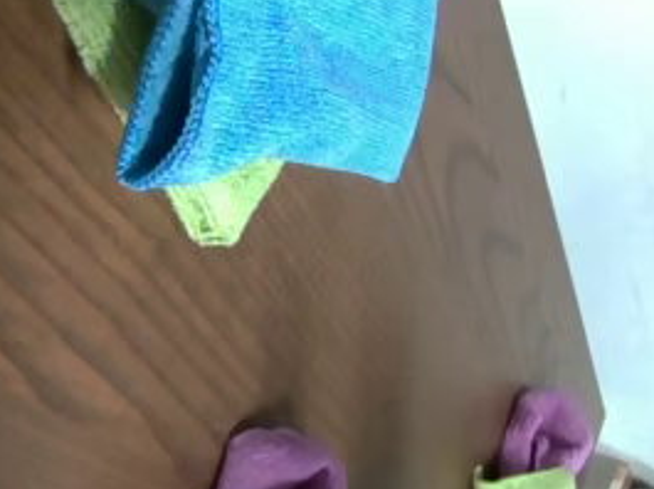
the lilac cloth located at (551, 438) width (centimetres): 7.1
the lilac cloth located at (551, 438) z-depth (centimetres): 74.8
